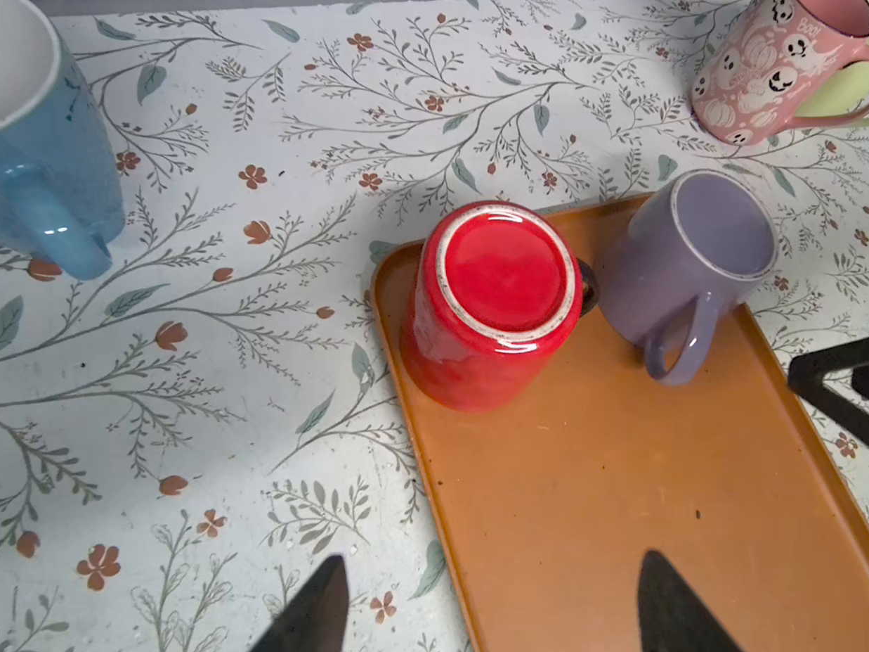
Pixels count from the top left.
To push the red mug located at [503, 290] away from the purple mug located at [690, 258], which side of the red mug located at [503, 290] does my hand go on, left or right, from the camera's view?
right
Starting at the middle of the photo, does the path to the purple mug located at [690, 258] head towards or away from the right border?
towards
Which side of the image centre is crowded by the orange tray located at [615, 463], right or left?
right
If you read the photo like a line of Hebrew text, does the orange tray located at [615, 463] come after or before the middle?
before
